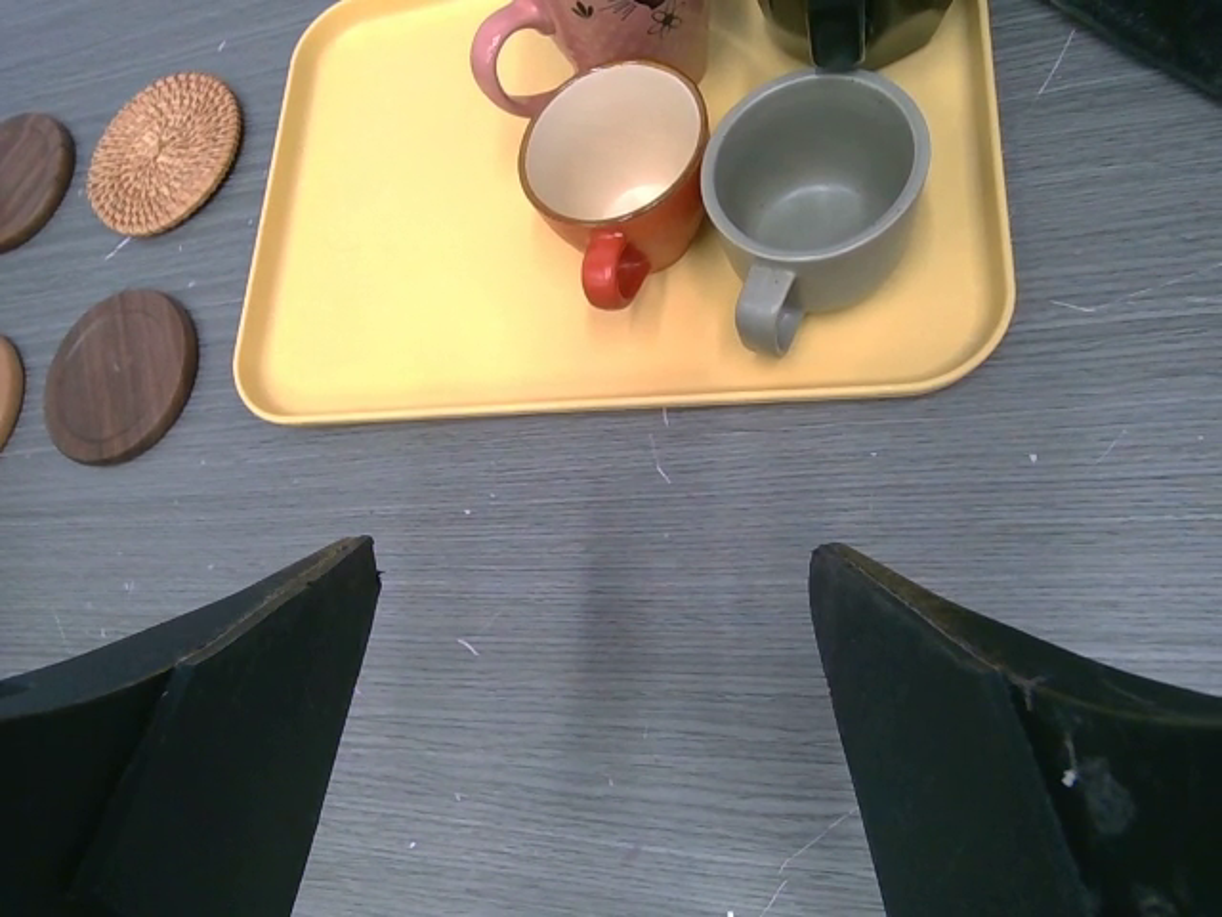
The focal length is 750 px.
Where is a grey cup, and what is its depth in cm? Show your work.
Pixel: (816, 163)
Endpoints: (793, 75), (851, 305)
Apparent size = √((851 − 793)² + (305 − 75)²) = 237 px
True size ≈ 7.4 cm
Depth = focal length × true size ÷ apparent size = 750 × 7.4 ÷ 237 = 23.4 cm
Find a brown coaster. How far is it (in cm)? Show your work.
Pixel: (167, 151)
Endpoints: (100, 218), (228, 90)
Apparent size = √((228 − 100)² + (218 − 90)²) = 181 px
True size ≈ 9.6 cm
Depth = focal length × true size ÷ apparent size = 750 × 9.6 ÷ 181 = 39.8 cm
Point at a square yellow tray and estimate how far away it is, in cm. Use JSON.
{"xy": [413, 291], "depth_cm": 32.2}
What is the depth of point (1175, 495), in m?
0.221
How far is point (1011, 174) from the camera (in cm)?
26.0
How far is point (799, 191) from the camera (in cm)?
26.8
